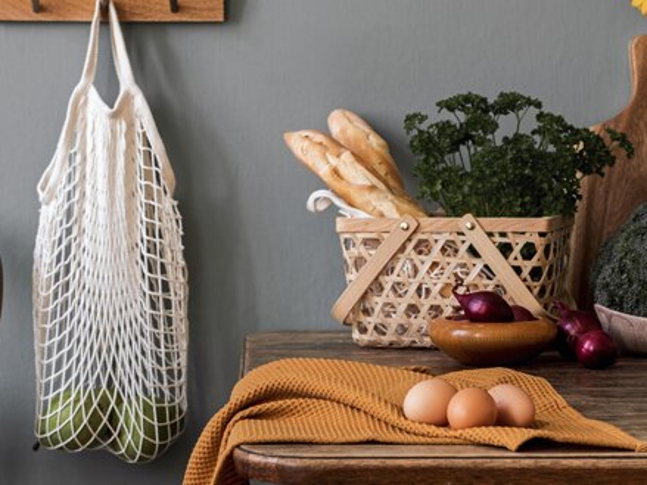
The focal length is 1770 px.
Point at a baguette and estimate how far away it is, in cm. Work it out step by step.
Pixel: (348, 176)
Edge pixels: (285, 133), (423, 215)
Size in pixels = sqrt((423 - 285)^2 + (215 - 133)^2) = 161 px
Real size: about 20.6 cm
Depth = focal length * real size / size in pixels = 1770 * 20.6 / 161 = 226.5 cm
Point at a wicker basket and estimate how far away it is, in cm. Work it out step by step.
Pixel: (438, 266)
Edge pixels: (335, 304), (568, 248)
Size in pixels = sqrt((568 - 335)^2 + (304 - 248)^2) = 240 px
Real size: about 29.4 cm
Depth = focal length * real size / size in pixels = 1770 * 29.4 / 240 = 216.8 cm
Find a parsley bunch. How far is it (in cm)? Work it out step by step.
Pixel: (506, 158)
Edge pixels: (411, 149), (630, 155)
Size in pixels = sqrt((630 - 411)^2 + (155 - 149)^2) = 219 px
Real size: about 26.9 cm
Depth = focal length * real size / size in pixels = 1770 * 26.9 / 219 = 217.4 cm
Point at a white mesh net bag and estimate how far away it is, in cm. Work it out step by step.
Pixel: (109, 276)
Edge pixels: (109, 6), (114, 453)
Size in pixels = sqrt((114 - 109)^2 + (453 - 6)^2) = 447 px
Real size: about 57.8 cm
Depth = focal length * real size / size in pixels = 1770 * 57.8 / 447 = 228.9 cm
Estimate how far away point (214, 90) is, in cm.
238.6
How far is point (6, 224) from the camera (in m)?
2.372
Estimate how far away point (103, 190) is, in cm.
226.8
